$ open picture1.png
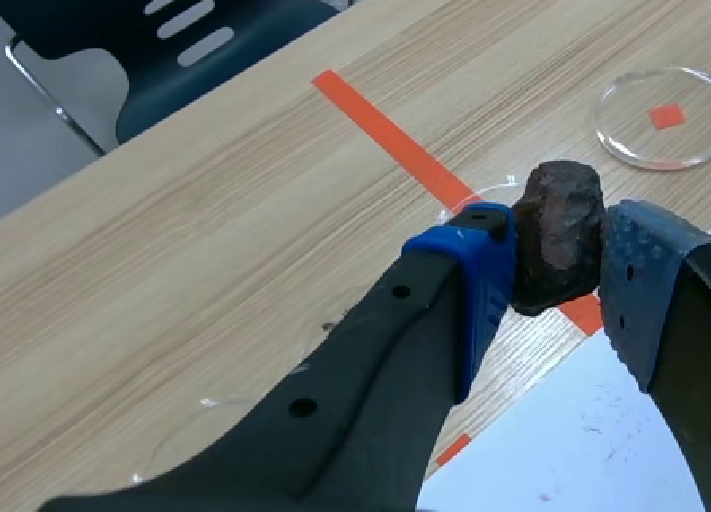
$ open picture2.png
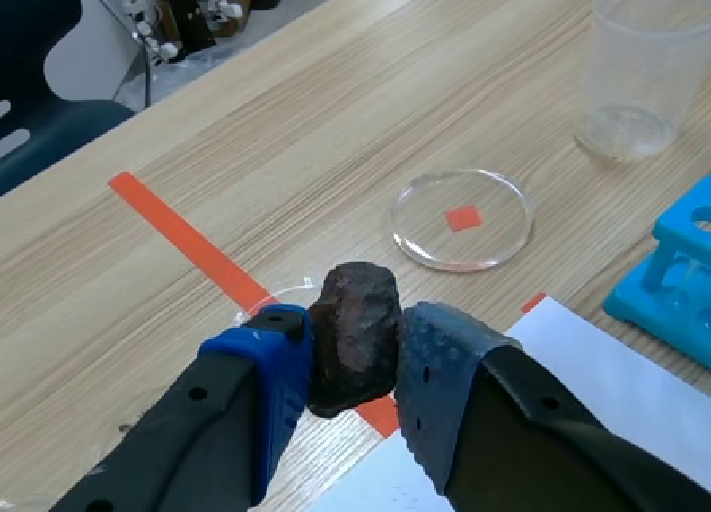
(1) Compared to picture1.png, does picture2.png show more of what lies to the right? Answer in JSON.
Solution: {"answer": "yes"}
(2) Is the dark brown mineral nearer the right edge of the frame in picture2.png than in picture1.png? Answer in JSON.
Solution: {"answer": "no"}
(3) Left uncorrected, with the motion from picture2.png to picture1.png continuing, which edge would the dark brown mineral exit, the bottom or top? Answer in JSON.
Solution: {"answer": "top"}
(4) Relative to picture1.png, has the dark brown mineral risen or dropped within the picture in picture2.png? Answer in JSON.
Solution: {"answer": "dropped"}
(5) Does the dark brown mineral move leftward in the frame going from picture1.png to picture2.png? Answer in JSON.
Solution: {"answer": "yes"}
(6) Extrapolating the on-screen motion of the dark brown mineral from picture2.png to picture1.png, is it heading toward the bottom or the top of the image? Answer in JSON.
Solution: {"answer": "the top"}
